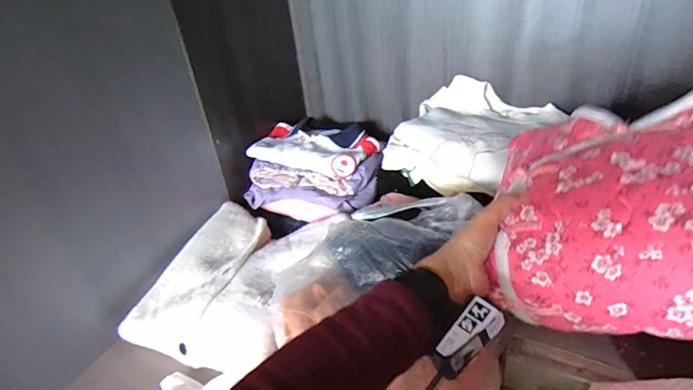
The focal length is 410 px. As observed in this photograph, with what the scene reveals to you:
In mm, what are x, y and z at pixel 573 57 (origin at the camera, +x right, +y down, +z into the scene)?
(400, -242, 717)

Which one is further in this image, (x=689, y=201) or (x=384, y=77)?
(x=384, y=77)

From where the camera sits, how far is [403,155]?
2.499 feet

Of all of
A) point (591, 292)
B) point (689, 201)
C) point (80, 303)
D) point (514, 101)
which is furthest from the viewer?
point (514, 101)

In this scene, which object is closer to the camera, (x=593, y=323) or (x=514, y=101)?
(x=593, y=323)

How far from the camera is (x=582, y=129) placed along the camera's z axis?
485mm

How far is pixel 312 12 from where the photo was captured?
90.9cm

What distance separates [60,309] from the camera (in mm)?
668

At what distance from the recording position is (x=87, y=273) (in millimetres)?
664

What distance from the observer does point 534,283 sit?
386mm

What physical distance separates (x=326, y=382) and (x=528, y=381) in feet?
1.036

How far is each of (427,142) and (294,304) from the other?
0.374 m

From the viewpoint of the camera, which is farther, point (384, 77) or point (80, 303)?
point (384, 77)

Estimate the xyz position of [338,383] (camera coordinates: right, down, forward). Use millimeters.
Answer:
(-6, 144, 312)

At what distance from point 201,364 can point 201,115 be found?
0.426 meters

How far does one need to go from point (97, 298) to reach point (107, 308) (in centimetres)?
3.2

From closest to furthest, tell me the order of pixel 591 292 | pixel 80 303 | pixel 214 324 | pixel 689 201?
pixel 689 201
pixel 591 292
pixel 214 324
pixel 80 303

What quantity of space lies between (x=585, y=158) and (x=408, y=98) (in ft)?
1.744

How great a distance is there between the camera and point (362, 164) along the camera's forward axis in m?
0.808

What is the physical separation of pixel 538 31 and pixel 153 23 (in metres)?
0.630

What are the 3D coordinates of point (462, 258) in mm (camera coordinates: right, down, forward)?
(114, 63, 402)

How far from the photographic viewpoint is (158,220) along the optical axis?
2.383 feet

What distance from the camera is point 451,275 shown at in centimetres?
39.5
